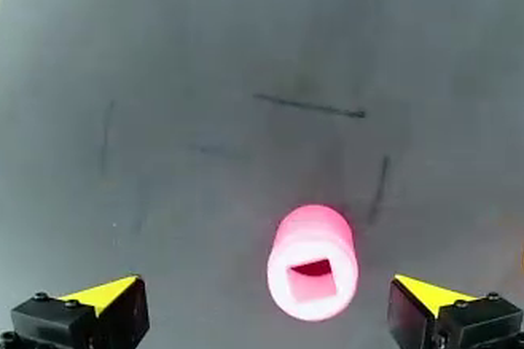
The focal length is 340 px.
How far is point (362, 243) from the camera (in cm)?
17.0
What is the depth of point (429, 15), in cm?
15.9
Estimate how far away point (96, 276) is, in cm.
19.2
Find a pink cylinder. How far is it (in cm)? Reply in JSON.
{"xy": [324, 286], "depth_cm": 12.5}
